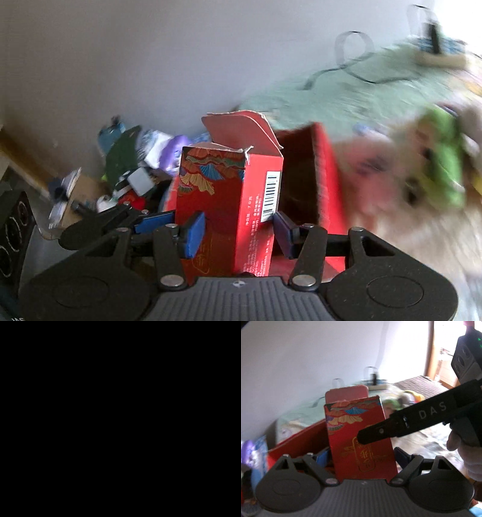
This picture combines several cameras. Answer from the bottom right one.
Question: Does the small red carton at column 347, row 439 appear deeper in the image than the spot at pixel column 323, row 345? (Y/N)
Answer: N

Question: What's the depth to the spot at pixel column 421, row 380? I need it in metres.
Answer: ~1.082m

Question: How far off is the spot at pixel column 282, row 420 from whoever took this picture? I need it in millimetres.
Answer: ~518mm

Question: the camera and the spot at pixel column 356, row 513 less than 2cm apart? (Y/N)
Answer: N

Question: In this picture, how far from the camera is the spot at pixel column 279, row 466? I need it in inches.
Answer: ~2.6in

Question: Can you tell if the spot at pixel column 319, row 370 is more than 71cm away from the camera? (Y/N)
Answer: N

